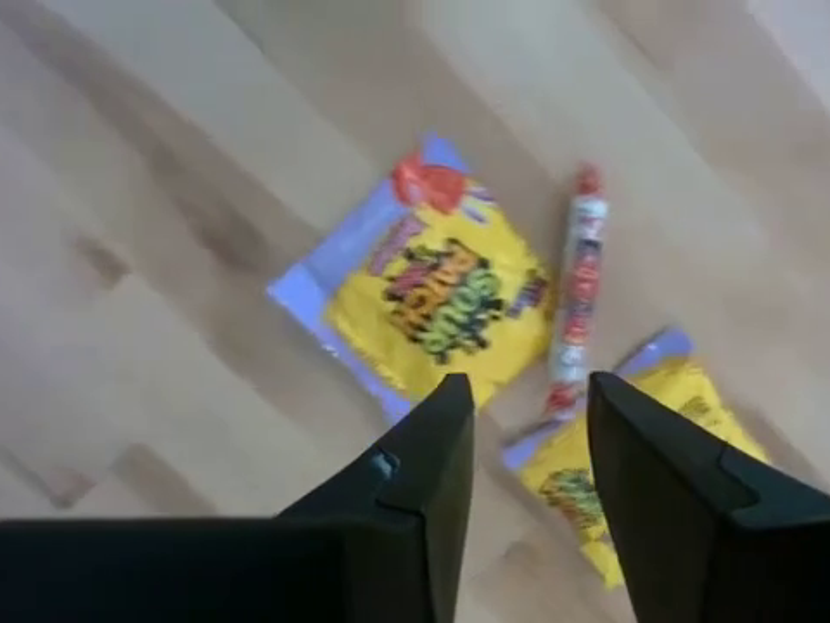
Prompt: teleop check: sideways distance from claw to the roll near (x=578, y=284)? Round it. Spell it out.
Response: right by two centimetres

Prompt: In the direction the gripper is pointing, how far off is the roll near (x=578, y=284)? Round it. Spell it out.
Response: nine centimetres

